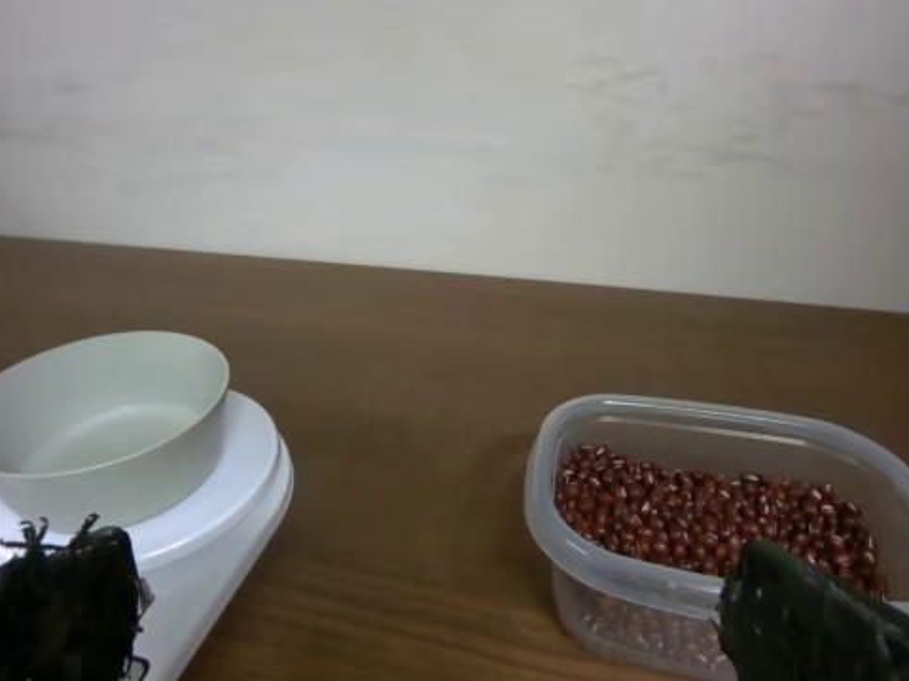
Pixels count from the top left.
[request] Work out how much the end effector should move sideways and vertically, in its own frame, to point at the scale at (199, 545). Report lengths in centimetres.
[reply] 11.0 cm to the left, then 12.9 cm down
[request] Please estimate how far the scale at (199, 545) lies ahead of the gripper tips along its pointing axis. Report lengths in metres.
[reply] Approx. 0.141 m
